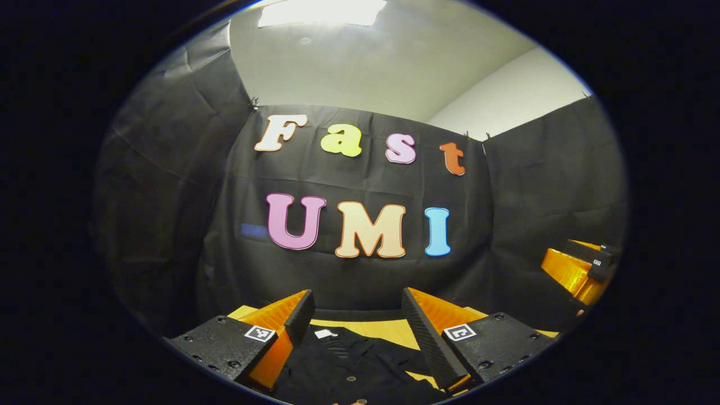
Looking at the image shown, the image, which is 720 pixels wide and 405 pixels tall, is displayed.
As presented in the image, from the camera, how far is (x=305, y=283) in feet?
2.38

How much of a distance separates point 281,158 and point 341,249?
0.62 metres

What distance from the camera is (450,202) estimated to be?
0.89 meters

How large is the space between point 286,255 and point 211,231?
0.45 m

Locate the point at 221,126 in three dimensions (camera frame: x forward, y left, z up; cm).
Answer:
(64.3, 72.6, 46.4)

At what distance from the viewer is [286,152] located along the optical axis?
0.89m

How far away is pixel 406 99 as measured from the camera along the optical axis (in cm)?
182.7

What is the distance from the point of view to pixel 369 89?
1.75 metres

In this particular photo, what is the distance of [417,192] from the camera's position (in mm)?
892

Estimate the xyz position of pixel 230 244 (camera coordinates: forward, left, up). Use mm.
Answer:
(734, 676, -239)

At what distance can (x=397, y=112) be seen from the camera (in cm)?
211.8

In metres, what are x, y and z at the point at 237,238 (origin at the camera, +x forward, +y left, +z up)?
(0.747, 0.626, -0.201)

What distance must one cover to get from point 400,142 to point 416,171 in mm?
217

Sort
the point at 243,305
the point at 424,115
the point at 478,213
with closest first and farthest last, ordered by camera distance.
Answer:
the point at 243,305, the point at 478,213, the point at 424,115

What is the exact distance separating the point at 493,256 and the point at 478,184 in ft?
1.60

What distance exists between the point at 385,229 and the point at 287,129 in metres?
0.86

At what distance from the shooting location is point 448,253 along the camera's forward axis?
815mm

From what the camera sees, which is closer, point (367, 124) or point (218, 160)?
point (218, 160)

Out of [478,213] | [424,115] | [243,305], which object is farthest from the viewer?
[424,115]

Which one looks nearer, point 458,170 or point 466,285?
point 466,285

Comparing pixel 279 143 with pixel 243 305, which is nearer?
pixel 243 305

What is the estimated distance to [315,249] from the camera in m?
0.77

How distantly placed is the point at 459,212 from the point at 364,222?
52.9 centimetres
